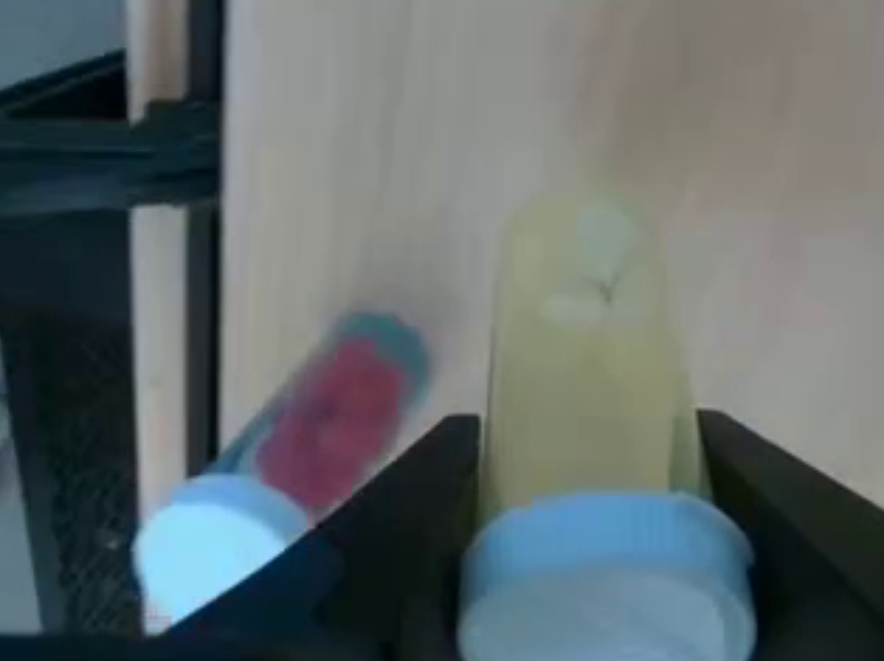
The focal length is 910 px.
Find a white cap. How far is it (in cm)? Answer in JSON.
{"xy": [609, 617], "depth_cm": 7.6}
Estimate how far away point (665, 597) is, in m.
0.074
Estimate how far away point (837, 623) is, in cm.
6.7
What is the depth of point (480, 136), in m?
0.153
